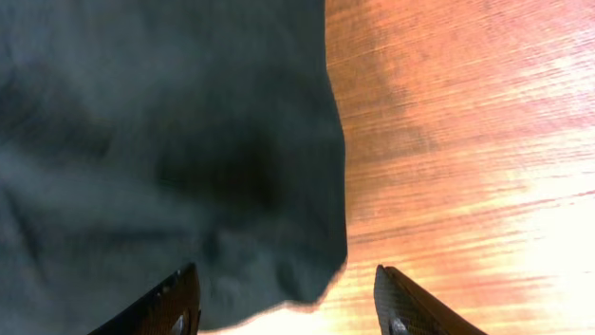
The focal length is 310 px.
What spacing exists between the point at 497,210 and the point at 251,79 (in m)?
0.121

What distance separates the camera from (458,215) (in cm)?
13.6

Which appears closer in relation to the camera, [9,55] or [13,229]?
[9,55]

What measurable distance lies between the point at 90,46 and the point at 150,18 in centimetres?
3.9

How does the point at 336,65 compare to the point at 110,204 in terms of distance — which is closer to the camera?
the point at 336,65

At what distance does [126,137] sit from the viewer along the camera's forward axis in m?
0.157

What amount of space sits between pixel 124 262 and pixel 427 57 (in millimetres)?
189

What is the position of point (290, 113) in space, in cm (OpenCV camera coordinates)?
(-0.3, -2.4, 13.6)

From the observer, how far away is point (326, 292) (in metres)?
0.160

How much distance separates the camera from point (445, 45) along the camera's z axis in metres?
0.123

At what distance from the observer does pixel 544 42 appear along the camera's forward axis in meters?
0.116

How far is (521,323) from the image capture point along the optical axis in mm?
140

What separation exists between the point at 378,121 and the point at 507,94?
0.051 m

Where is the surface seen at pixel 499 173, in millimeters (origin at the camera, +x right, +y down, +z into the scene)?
(85, 2, 129)

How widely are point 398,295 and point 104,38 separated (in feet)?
0.563

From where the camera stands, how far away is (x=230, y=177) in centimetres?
14.7

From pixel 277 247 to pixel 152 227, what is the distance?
7.0cm

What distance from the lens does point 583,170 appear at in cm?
12.2

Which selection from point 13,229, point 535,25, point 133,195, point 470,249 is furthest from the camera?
point 13,229

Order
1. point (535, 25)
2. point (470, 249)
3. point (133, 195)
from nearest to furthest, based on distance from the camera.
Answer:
point (535, 25)
point (470, 249)
point (133, 195)

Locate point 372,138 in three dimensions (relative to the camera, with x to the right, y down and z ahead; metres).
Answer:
(0.033, -0.013, 0.138)

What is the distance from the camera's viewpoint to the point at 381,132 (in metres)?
0.137

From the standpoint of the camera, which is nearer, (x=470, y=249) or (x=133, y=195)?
(x=470, y=249)
